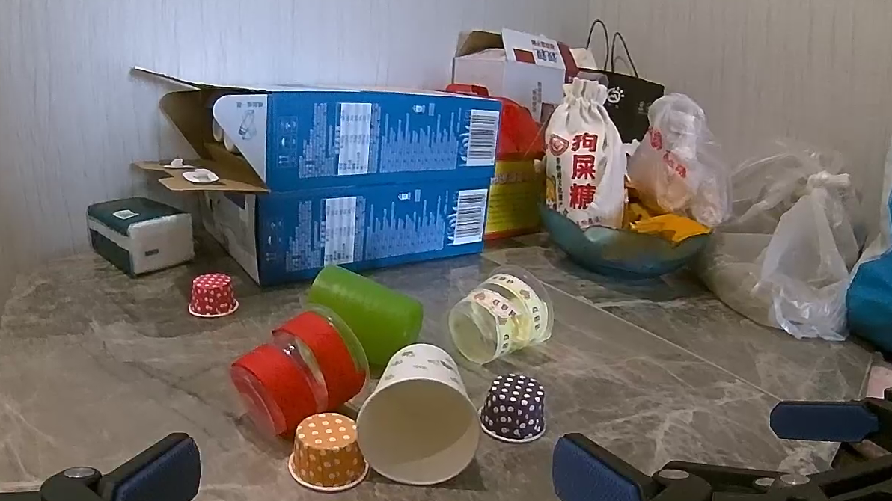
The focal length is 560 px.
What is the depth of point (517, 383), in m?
0.38
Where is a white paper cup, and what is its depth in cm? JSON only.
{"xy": [418, 416], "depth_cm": 31.5}
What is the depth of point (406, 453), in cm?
32.2
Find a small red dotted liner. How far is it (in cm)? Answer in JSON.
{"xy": [212, 296], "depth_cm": 52.2}
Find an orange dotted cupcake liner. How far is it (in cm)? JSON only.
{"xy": [328, 451], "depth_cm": 31.4}
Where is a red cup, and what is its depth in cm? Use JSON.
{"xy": [297, 372], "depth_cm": 34.9}
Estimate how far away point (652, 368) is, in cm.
46.6
